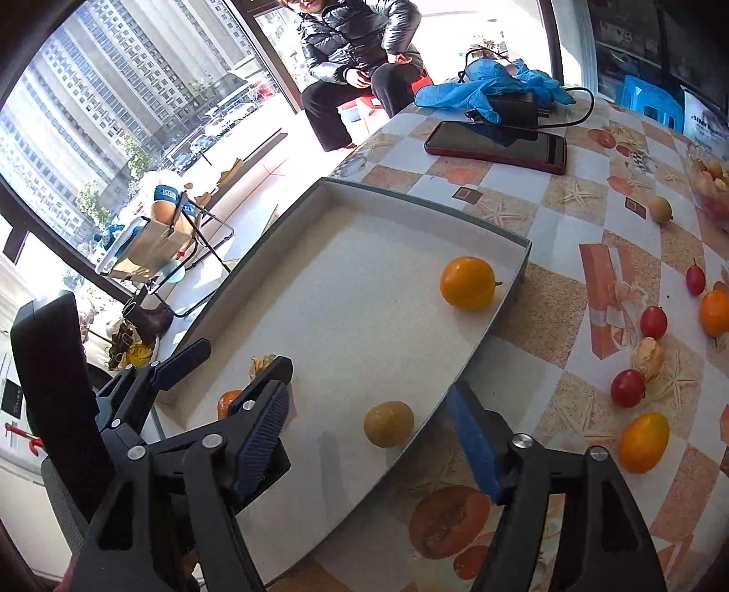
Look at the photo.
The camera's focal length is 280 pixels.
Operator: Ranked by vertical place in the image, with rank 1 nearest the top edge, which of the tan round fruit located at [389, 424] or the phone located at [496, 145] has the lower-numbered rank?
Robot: The phone.
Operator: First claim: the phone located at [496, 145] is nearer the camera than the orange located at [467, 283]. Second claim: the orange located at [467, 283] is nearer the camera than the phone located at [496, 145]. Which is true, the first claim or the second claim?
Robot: The second claim.
